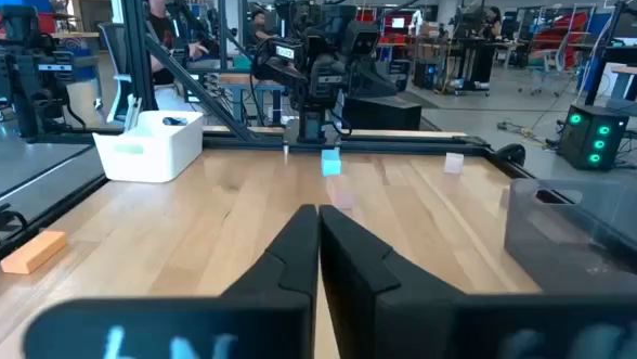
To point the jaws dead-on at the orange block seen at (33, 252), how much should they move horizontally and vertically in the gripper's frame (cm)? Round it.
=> 30 left / 17 down
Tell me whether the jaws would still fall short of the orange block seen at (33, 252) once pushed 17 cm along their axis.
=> yep
